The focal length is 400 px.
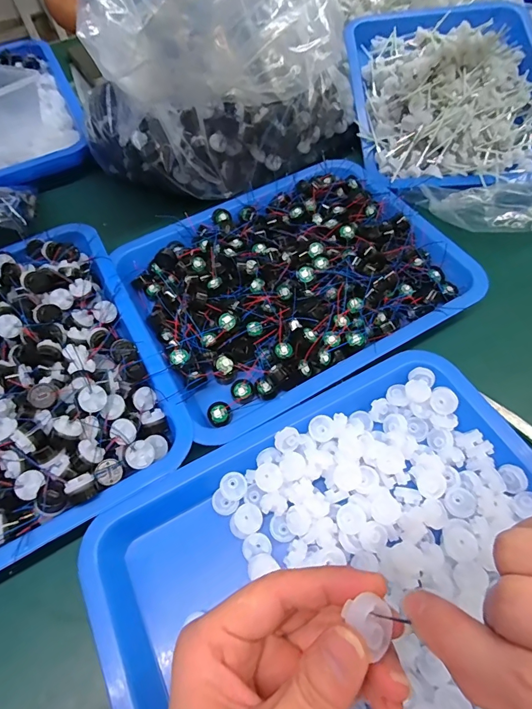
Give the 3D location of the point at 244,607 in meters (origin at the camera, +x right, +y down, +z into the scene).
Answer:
(-0.009, 0.100, 0.161)

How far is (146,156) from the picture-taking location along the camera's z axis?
462 mm

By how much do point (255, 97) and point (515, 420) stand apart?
41.9 cm

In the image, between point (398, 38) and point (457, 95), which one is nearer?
point (457, 95)

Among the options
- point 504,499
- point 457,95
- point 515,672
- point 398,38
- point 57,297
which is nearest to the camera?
point 515,672

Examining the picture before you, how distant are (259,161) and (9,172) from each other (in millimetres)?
324

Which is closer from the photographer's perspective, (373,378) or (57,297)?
(373,378)

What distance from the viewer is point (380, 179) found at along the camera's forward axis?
1.558ft

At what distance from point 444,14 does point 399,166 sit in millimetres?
278

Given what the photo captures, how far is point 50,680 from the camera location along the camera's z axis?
0.284 m

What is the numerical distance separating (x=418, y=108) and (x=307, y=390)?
0.373m

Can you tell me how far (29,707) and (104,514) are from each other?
13.0cm

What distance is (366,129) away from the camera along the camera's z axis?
49.9 centimetres

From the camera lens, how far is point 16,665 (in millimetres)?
287

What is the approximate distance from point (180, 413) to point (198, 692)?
8.15 inches

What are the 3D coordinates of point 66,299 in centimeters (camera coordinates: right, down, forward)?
(-20.0, -5.4, 40.6)

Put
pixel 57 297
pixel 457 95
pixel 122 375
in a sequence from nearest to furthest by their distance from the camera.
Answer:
pixel 122 375
pixel 57 297
pixel 457 95

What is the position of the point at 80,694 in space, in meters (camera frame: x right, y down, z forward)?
(-0.127, 0.234, 0.280)

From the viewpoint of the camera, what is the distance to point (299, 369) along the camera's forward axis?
35.3 cm

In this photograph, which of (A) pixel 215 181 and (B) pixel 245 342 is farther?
(A) pixel 215 181

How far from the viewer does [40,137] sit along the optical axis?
0.556 metres

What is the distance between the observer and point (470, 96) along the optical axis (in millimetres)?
461

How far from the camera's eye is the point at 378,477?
30.9cm
